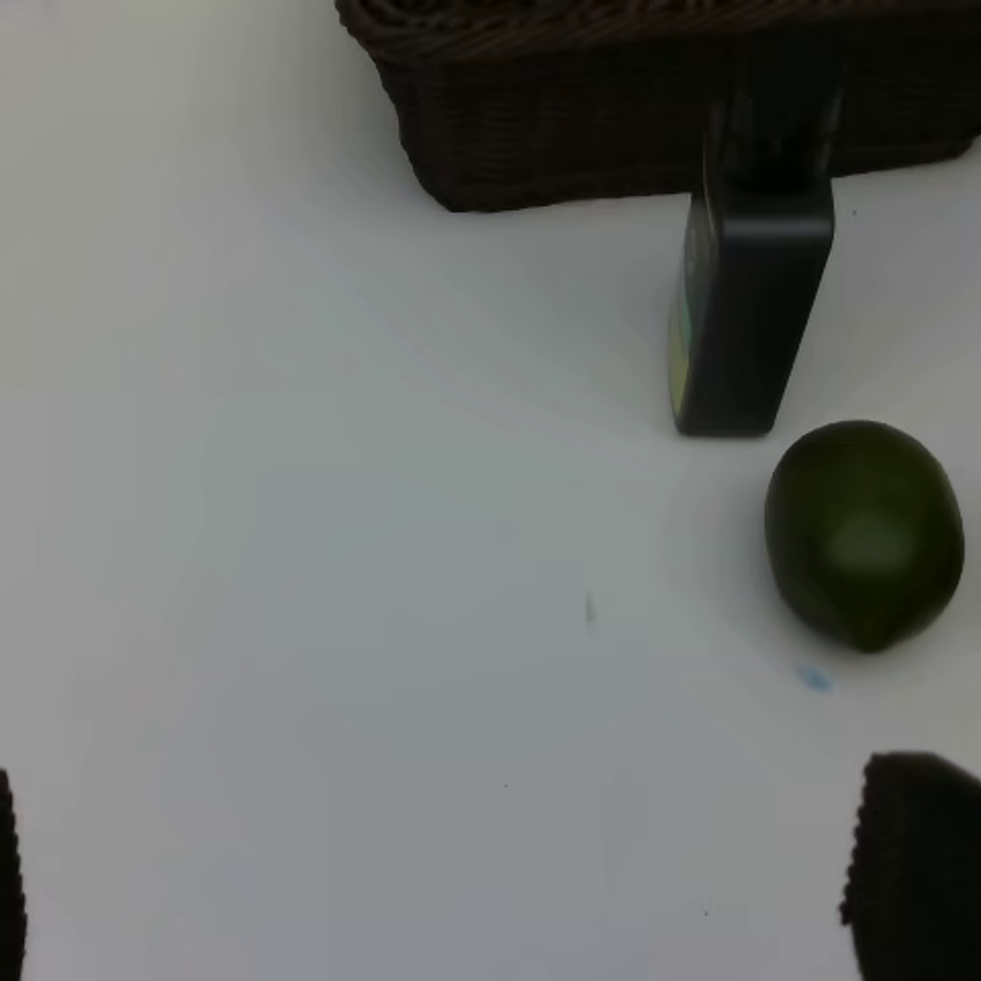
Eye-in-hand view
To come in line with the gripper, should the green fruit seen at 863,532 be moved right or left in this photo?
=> left
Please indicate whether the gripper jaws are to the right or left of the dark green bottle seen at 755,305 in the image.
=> left
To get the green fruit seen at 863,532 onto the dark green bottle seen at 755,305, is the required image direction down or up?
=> up
